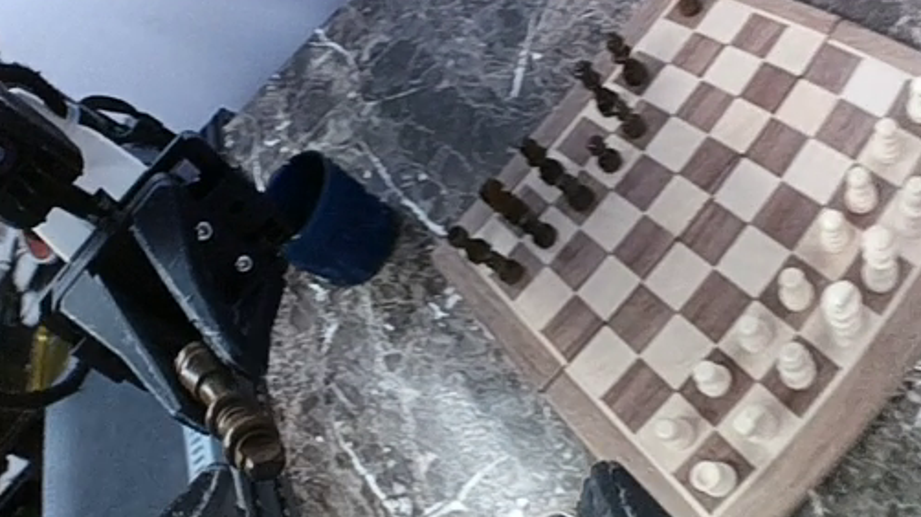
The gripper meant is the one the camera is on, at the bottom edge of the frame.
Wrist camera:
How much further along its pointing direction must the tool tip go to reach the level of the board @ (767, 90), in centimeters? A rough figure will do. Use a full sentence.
The fingertips would draw even with the board @ (767, 90) after a forward move of 26 centimeters.
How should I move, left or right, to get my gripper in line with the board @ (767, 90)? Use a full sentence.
Relative to my fingers, the board @ (767, 90) is on my right.
